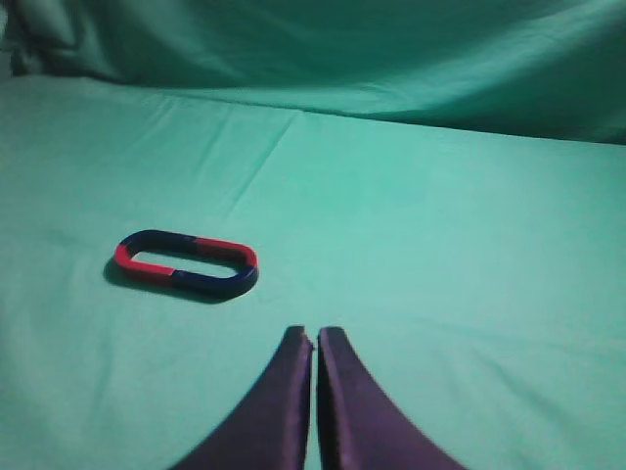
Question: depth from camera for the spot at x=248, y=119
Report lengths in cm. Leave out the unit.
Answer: 72

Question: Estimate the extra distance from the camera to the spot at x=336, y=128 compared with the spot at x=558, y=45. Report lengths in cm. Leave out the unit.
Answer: 10

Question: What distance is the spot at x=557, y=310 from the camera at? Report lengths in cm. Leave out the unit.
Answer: 44

